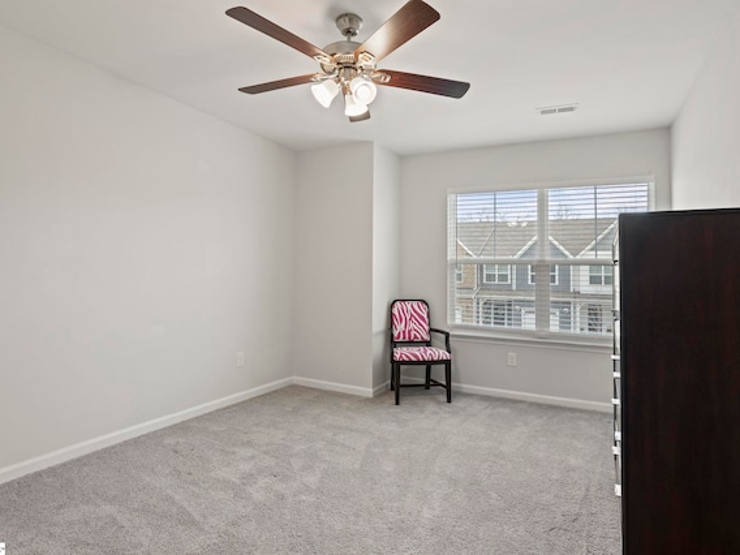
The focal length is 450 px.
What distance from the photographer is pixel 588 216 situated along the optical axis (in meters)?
4.09

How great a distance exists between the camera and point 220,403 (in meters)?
4.02

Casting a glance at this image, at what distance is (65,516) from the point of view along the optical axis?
226 centimetres

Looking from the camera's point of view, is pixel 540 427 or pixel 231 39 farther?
pixel 540 427

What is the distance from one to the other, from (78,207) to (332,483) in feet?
7.74

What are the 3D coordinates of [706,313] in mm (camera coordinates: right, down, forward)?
(1159, 123, 1507)

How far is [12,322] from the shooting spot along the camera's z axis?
264cm

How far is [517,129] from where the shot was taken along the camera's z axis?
3.94m

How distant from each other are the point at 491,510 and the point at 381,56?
2.36 meters

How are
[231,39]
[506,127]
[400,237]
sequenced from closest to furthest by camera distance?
[231,39] → [506,127] → [400,237]

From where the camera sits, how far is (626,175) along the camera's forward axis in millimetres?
3916

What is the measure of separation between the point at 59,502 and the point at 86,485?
185 millimetres

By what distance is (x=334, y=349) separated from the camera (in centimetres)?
464

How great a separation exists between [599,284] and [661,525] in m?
2.86

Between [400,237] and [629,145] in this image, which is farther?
[400,237]

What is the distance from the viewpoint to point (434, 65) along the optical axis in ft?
9.25

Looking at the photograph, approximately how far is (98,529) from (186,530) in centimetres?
42

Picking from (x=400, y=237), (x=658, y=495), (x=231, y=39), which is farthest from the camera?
(x=400, y=237)

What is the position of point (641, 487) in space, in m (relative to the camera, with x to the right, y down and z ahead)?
(0.95, 0.74, 1.54)

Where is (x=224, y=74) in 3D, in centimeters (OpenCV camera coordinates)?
(-97, -136, 305)

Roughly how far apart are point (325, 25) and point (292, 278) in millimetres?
2888

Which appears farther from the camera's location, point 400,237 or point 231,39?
point 400,237

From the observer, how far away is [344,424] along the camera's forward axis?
361cm
